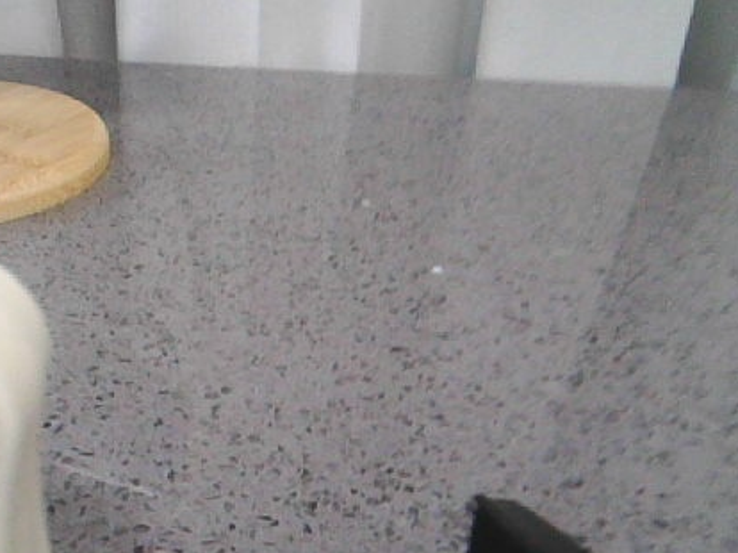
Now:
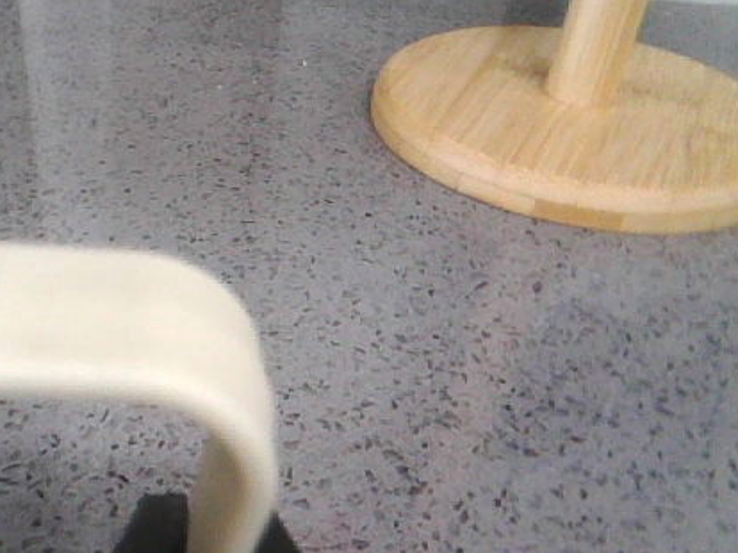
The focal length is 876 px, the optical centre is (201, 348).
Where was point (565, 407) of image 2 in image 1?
out of view
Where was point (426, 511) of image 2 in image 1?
out of view
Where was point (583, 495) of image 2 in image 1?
out of view
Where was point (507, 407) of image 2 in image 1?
out of view
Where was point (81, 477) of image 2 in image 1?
out of view
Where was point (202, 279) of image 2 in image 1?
out of view
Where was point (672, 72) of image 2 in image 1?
[50, 109]
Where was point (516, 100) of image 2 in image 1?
out of view
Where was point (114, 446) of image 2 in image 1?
out of view
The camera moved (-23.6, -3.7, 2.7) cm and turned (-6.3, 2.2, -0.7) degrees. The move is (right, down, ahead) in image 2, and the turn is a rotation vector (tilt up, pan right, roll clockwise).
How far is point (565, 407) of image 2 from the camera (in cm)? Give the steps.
In image 1: out of view, so can't triangulate
Estimated depth ≈ 19.1 cm
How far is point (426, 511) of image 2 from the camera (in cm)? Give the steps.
In image 1: out of view, so can't triangulate
Estimated depth ≈ 16.7 cm
